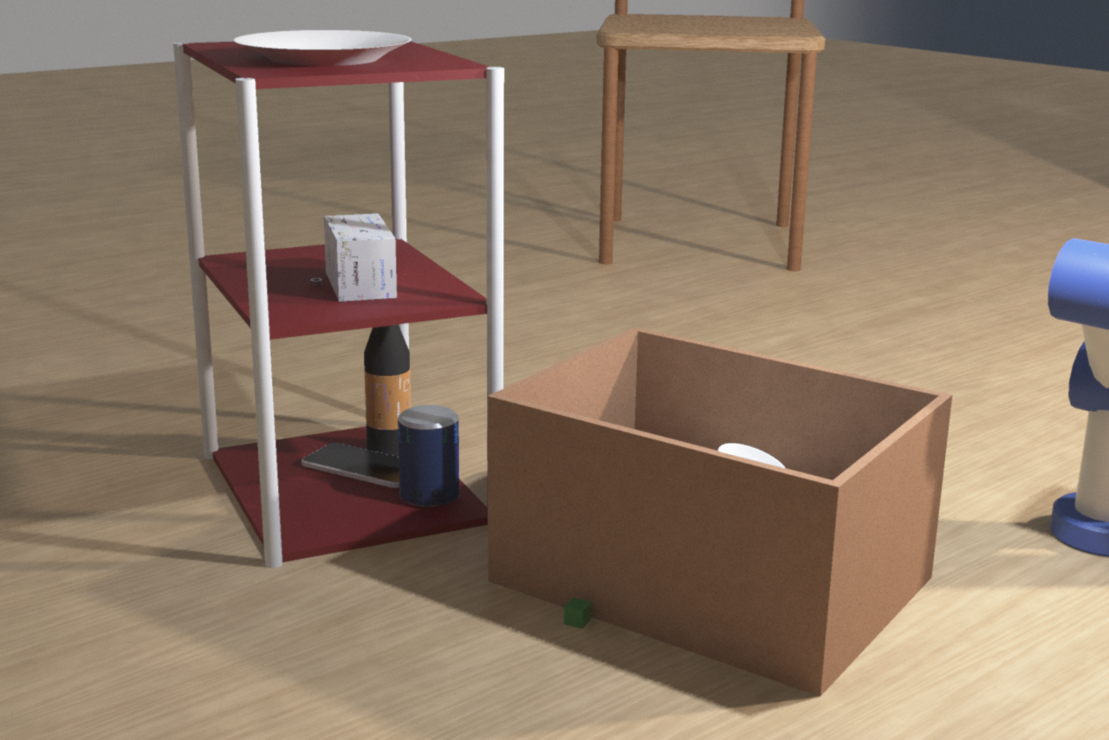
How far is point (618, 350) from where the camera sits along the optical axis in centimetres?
167.9

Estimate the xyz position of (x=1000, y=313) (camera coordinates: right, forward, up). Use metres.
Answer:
(0.814, 2.563, 0.104)

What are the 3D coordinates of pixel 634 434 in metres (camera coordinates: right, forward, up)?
(0.080, 1.393, -0.064)

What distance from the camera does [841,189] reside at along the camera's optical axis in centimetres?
357.6

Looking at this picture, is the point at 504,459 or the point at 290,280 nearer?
the point at 504,459

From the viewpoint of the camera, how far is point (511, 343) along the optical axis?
2.359 meters

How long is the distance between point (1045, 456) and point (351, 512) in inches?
37.31

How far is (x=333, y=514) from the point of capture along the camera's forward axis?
66.77 inches

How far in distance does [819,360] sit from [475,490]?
755mm

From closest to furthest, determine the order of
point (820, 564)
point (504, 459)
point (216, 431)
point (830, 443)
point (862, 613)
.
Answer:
1. point (820, 564)
2. point (862, 613)
3. point (504, 459)
4. point (830, 443)
5. point (216, 431)

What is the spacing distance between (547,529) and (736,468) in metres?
0.252

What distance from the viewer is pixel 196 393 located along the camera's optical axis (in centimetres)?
211.1

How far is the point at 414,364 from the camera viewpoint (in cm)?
225.2

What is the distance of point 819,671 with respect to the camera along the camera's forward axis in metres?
1.343

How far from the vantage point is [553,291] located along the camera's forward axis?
8.721 ft

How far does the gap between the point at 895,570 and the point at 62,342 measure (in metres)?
1.479
